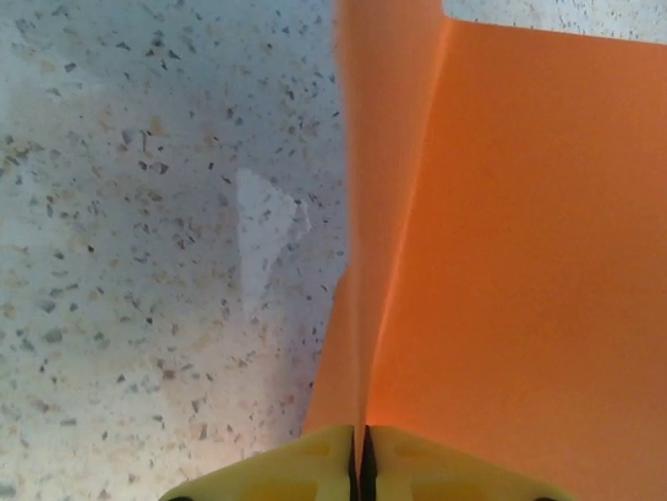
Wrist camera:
| viewer distance to the surface at <212, 207> | 5.0in. |
| distance the surface at <212, 207> to the surface at <585, 143> | 4.2in. |
| nearest pick (the surface at <20, 248>, the surface at <415, 319>) | The surface at <20, 248>. |
| measured distance the surface at <180, 447> to the surface at <649, 376> | 5.3in. |
